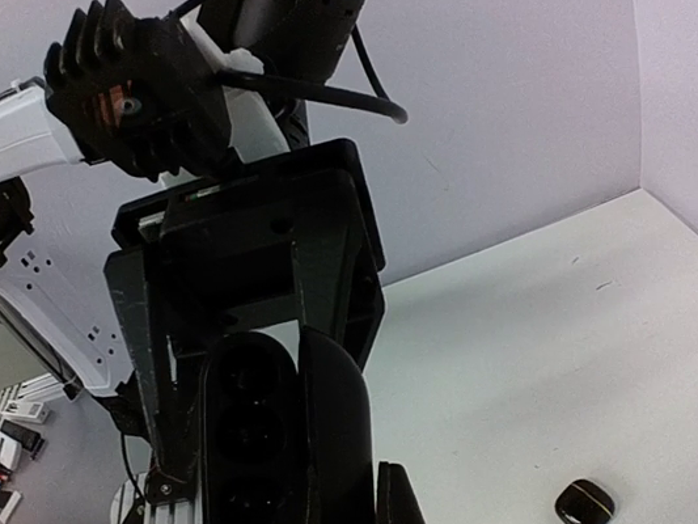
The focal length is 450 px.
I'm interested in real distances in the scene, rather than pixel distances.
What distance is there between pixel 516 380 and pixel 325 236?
41.0 cm

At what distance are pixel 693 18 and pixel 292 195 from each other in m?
0.566

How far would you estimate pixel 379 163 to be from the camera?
1.869 ft

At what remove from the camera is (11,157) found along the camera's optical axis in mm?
244

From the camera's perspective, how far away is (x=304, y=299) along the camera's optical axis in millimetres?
133

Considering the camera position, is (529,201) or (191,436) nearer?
(191,436)

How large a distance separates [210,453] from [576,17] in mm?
632

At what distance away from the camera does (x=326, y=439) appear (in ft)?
0.301

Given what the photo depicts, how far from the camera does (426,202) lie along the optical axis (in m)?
0.613

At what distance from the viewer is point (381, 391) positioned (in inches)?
20.71

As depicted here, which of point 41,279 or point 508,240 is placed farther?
point 508,240

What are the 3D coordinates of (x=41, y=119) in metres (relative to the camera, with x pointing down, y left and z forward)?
(-0.087, 0.189, 0.223)

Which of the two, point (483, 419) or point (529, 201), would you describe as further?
point (529, 201)

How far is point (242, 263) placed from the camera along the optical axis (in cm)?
16.8

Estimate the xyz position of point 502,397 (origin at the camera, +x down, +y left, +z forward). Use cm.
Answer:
(14.9, -16.9, 46.3)

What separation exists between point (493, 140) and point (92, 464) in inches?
29.35

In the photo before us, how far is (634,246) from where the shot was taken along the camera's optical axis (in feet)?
1.807

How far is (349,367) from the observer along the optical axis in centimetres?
10.0

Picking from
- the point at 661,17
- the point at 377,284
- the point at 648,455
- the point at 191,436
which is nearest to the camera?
the point at 191,436

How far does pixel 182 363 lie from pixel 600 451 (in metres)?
0.404

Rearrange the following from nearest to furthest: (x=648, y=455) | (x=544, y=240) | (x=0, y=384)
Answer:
(x=648, y=455) → (x=544, y=240) → (x=0, y=384)

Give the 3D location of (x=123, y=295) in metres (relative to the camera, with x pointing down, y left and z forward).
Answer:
(0.012, 0.079, 0.145)

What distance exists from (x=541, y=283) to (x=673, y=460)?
29.4 centimetres
